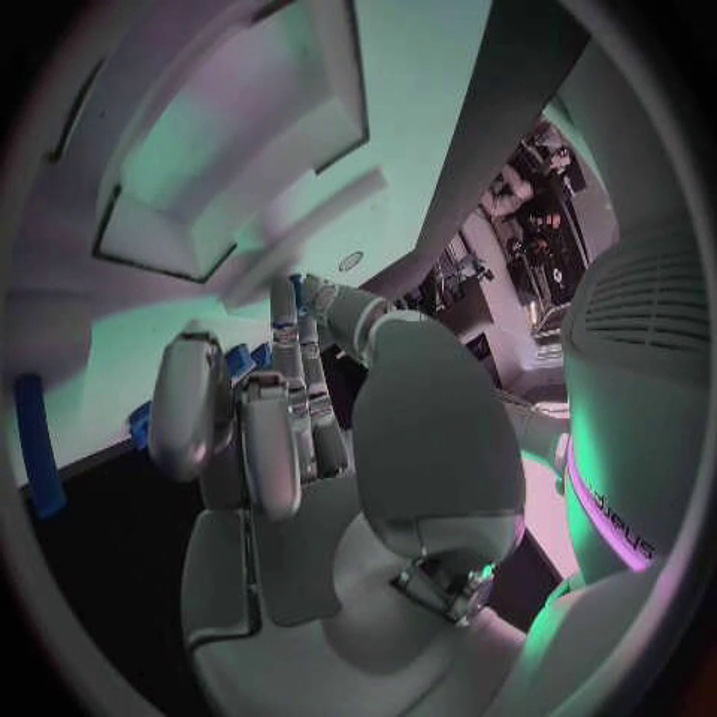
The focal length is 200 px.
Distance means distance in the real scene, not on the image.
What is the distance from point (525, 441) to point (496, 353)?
2.857 meters

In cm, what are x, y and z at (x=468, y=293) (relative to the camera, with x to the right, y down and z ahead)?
(89.8, -39.9, 139.1)

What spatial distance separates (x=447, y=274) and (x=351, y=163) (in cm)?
159.1

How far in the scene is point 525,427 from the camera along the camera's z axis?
0.337m

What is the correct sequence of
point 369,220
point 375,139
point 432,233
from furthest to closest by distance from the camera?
point 432,233
point 369,220
point 375,139

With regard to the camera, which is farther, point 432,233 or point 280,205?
point 432,233

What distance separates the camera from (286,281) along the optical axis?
119mm

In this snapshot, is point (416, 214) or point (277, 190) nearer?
point (277, 190)

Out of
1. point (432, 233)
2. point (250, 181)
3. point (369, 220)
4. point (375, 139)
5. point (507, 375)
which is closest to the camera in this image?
point (250, 181)

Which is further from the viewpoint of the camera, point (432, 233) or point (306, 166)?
point (432, 233)

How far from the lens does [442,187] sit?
134mm

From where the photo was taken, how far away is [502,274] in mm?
2343

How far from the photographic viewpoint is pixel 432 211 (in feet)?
0.556

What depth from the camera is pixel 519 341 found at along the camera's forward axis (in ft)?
8.000

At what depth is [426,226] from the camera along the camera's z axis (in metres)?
0.195

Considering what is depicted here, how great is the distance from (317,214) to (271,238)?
0.025 meters

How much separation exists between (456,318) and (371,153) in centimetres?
157.5

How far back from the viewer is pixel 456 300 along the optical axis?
141.8 cm

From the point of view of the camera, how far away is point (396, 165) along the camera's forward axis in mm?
88

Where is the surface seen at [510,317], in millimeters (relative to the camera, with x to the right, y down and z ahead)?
(2328, -474, 2427)

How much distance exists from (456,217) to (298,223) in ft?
0.763

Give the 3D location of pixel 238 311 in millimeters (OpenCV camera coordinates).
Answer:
(-76, -24, 119)

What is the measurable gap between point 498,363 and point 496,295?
825 millimetres
